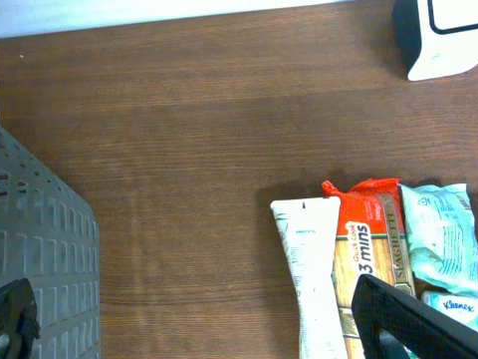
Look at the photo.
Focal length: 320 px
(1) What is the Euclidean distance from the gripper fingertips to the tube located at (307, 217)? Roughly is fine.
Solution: 12 in
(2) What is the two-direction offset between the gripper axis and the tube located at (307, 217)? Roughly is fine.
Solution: right 5 in / down 5 in
